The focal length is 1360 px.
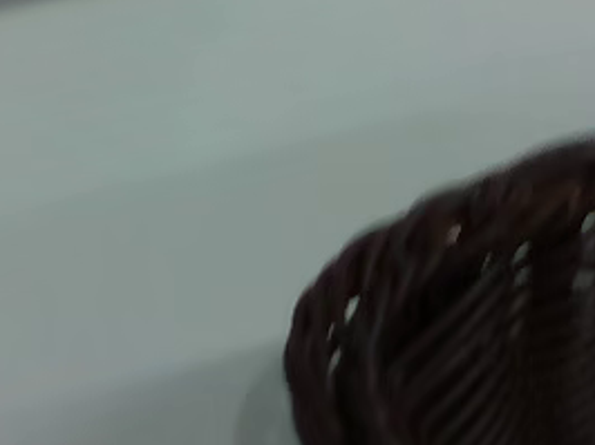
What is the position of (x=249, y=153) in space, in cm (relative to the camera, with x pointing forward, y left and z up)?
(41.4, 1.4, 2.1)

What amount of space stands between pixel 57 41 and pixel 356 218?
0.12 m

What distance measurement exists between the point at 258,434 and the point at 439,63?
0.480 feet

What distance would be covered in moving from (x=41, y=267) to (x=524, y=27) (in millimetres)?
175

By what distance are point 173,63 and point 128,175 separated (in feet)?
0.16

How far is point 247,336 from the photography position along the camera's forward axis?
37.1 cm

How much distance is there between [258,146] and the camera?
1.364ft

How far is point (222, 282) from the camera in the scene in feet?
1.26

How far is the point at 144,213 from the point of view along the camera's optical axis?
399 mm

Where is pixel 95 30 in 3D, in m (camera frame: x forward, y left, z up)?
(0.451, 0.068, 0.065)

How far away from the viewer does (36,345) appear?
0.37 m

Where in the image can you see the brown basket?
[575,381]

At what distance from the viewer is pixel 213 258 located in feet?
1.27

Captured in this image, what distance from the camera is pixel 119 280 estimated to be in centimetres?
38.4

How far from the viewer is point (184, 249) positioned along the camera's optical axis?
390 millimetres
